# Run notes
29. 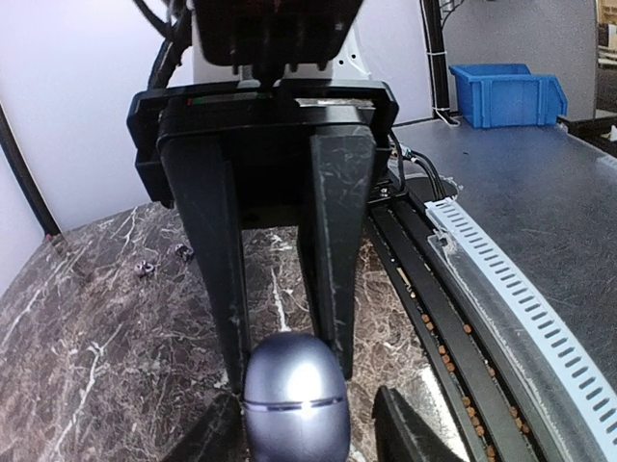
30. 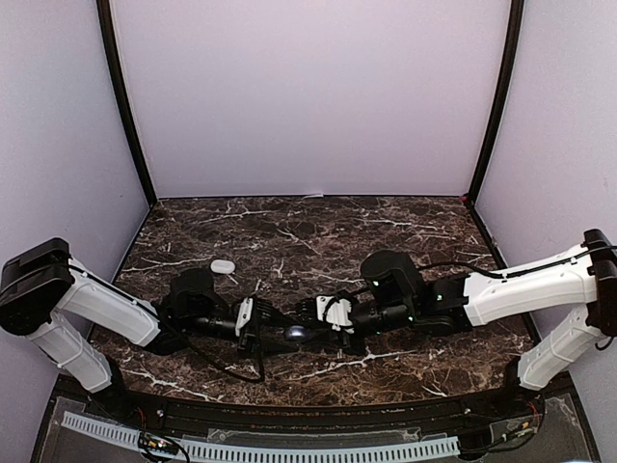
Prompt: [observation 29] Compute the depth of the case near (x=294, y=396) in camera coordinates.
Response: ~0.068m

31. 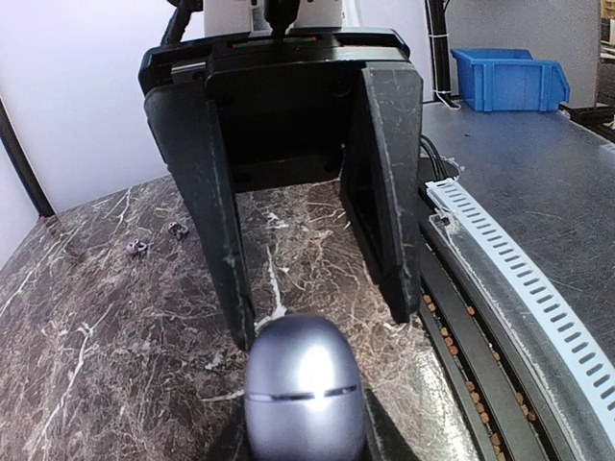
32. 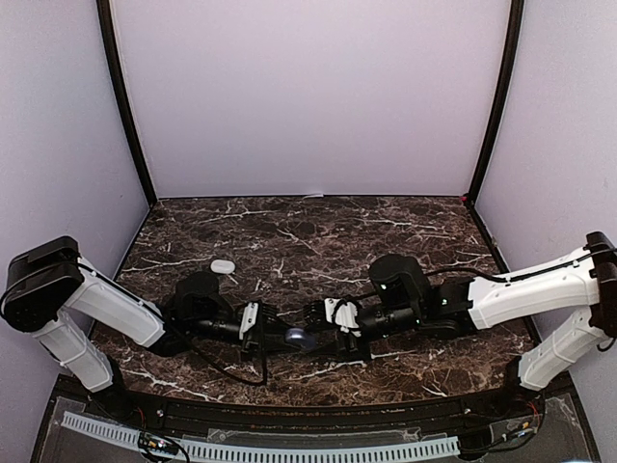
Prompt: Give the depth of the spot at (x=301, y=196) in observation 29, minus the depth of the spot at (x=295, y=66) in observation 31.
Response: 0.036m

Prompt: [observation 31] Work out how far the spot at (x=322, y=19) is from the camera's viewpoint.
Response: ~0.105m

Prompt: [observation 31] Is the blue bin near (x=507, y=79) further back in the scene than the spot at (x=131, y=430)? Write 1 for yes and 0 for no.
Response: 1

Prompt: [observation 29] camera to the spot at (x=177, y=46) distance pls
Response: ~0.119m

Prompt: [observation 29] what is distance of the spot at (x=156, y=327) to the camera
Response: ~0.332m

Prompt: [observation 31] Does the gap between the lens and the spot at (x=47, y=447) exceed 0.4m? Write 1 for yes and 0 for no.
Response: 0

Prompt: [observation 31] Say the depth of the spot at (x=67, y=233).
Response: ~0.523m

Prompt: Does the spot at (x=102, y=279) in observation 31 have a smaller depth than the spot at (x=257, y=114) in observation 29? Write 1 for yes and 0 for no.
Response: 0

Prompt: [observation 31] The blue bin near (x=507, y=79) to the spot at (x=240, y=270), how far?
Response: ~0.676m

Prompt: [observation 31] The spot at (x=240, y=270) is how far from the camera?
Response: ~0.082m

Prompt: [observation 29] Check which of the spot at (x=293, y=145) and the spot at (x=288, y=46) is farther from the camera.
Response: the spot at (x=293, y=145)

